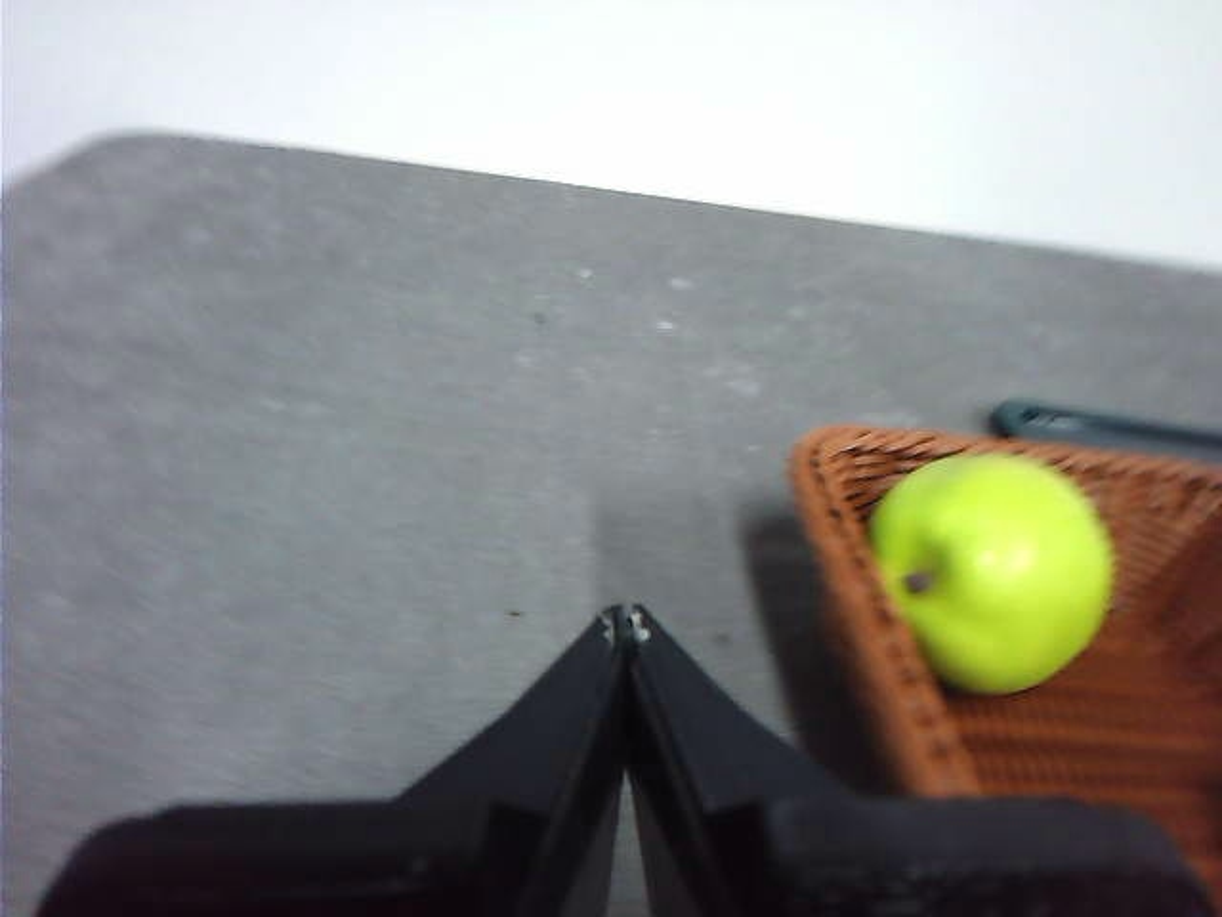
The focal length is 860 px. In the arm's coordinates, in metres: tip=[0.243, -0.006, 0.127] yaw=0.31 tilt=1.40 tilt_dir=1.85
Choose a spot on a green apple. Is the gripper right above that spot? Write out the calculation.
Green apple: pixel (993, 572)
Going straight down, the gripper lands: below the image
Offset right in the image ≈ 0.113 m
Offset up in the image ≈ 0.103 m
Image right, in the arm's axes = (cos(yaw), sin(yaw)) = (cos(0.31), sin(0.31)) = (0.952, 0.305)
Image up, in the arm's axes = (-sin(yaw), cos(yaw)) = (-0.305, 0.952)
Move = offset right × image right + offset up × image up = 0.113 × (0.952, 0.305) + 0.103 × (-0.305, 0.952) = (0.076, 0.133) m
Goal = tip + move = (0.243, -0.006) + (0.076, 0.133) = (0.319, 0.127) m
Length of the move = √(0.076² + 0.133²) = 0.153 m
Lined up (within 0.02 m)? 0.153 ≥ 0.02, so no
